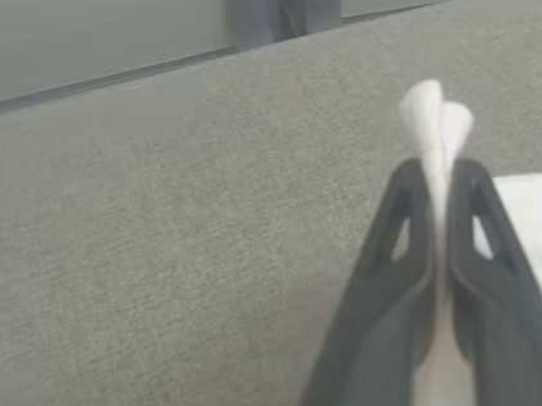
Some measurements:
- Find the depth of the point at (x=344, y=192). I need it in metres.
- 0.260m
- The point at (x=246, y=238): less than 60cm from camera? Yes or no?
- yes
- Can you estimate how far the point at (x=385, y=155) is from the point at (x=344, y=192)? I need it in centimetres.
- 2.6cm
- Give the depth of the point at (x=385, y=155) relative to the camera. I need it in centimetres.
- 26.8cm
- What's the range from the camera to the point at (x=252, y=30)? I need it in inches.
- 24.2in
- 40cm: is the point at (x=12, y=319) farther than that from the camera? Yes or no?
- no
